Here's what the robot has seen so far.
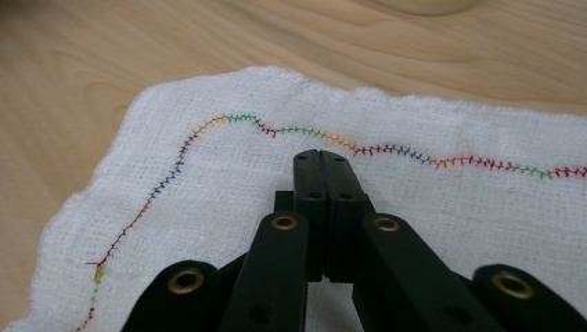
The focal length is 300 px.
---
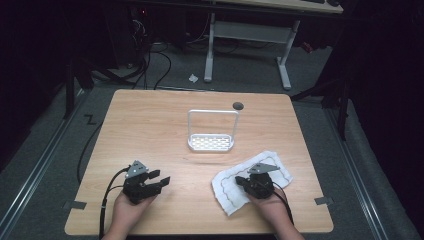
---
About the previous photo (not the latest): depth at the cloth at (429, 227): 0.106 metres
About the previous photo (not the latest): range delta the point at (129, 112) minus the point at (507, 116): 0.028 metres
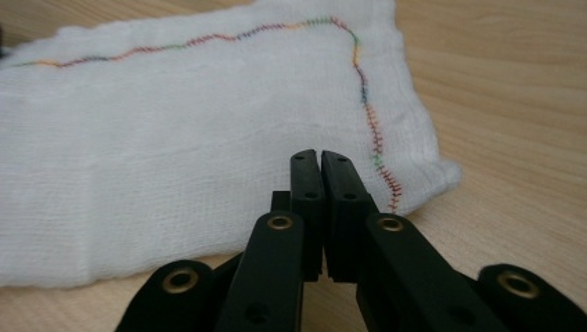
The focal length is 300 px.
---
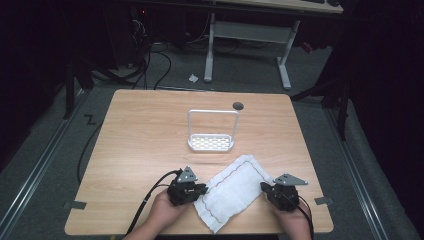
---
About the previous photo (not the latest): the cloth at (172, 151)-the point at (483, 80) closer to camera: the cloth at (172, 151)
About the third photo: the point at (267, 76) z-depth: 0.140 metres
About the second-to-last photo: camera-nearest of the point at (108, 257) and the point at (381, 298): the point at (381, 298)
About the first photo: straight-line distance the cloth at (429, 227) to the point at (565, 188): 0.051 metres
